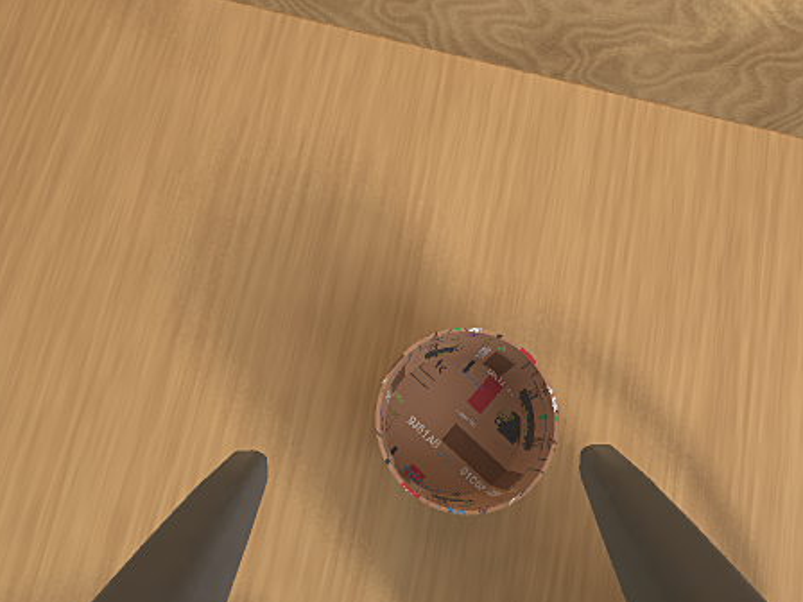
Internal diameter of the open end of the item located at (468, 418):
52 millimeters
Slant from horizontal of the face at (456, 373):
0°
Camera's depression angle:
76°
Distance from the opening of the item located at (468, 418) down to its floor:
31 millimeters
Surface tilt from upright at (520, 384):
6°
